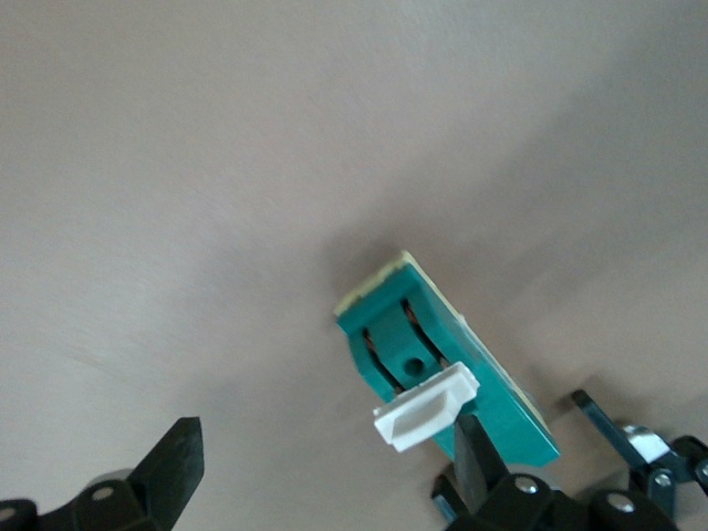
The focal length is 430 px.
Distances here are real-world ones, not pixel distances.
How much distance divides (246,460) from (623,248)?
0.232m

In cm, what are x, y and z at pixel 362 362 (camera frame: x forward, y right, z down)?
(17.9, 0.2, 4.0)

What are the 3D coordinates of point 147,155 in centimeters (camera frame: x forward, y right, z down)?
(20.2, -9.9, -5.3)

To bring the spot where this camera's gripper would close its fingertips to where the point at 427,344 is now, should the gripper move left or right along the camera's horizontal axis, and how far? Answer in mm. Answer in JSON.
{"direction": "right", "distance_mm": 39}

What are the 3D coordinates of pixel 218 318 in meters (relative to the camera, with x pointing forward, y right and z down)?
(0.224, -0.072, 0.027)

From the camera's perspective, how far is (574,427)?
9.04 inches

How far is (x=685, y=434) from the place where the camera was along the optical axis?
0.227 m

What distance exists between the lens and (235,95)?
0.192m

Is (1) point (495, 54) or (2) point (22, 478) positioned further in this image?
(2) point (22, 478)

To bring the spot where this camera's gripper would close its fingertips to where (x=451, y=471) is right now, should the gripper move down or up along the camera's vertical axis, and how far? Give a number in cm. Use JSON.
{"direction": "down", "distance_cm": 5.7}

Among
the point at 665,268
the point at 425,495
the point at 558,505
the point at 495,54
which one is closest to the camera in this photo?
the point at 558,505

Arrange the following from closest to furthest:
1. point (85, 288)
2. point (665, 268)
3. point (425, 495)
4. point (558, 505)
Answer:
point (558, 505) < point (665, 268) < point (85, 288) < point (425, 495)

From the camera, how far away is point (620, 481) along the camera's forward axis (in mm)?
238

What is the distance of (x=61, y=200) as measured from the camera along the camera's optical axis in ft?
0.694

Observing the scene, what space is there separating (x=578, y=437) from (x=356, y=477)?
0.411 ft

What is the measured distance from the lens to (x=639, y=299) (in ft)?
0.680

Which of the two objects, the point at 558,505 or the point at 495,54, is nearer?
the point at 558,505

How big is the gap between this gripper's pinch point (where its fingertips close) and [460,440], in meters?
0.052

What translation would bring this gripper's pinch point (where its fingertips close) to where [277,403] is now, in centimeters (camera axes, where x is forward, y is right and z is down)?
(7.3, -3.3, 1.6)

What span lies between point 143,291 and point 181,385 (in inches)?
2.25

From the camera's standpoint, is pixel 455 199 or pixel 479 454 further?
pixel 455 199

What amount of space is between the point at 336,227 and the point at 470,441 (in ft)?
0.378

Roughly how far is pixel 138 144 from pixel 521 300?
0.653 feet

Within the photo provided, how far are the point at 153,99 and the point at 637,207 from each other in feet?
0.748

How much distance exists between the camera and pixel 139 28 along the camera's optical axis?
0.187 meters

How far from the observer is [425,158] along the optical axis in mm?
195

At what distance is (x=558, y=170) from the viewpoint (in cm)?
19.3
